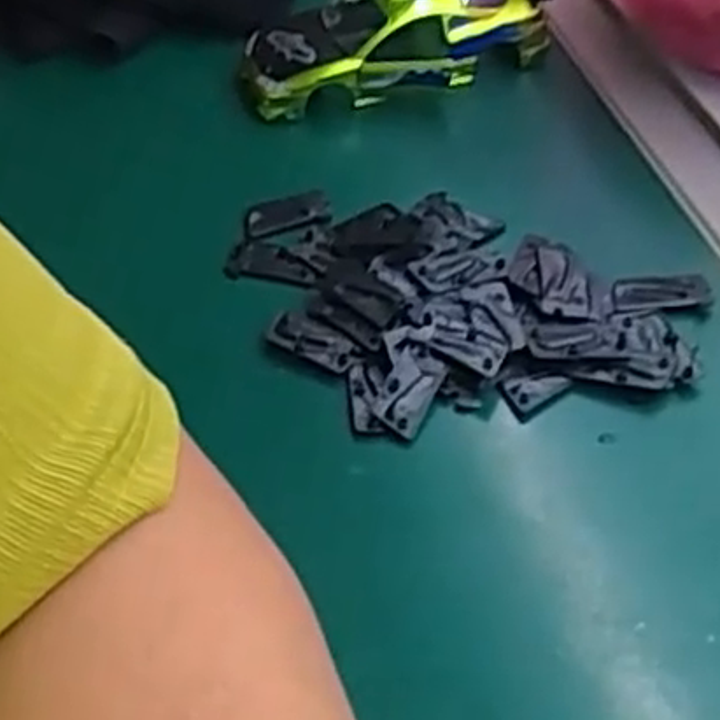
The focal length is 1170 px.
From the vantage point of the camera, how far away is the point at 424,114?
1.664ft

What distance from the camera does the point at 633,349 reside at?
0.398 metres

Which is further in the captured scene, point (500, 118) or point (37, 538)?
point (500, 118)

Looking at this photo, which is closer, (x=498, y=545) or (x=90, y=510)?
(x=90, y=510)

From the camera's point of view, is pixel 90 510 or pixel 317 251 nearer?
pixel 90 510

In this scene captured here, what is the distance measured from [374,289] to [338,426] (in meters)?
0.056

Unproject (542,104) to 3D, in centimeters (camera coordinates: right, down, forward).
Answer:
(7.8, -11.0, 51.3)

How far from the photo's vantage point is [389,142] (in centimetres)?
51.0

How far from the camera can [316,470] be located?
0.379 meters

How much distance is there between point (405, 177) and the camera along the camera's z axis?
1.686 feet

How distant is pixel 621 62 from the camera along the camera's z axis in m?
0.514

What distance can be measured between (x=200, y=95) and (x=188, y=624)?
0.332 metres

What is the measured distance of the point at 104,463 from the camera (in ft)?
0.827

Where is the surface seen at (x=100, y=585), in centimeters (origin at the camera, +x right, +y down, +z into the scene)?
(-5.7, 5.0, 25.2)

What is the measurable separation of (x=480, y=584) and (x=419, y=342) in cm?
8.7

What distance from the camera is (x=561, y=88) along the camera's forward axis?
1.685ft

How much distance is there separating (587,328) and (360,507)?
102mm

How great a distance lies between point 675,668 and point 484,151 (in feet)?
0.840

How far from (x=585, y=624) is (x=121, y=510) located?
0.492 ft

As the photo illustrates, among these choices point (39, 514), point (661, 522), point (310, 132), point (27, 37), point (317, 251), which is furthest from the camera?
point (27, 37)

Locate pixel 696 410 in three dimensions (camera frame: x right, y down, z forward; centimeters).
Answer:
(10.8, 1.7, 38.8)

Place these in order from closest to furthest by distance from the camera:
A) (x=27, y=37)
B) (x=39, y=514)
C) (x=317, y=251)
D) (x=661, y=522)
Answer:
(x=39, y=514)
(x=661, y=522)
(x=317, y=251)
(x=27, y=37)

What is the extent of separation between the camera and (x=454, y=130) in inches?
20.23
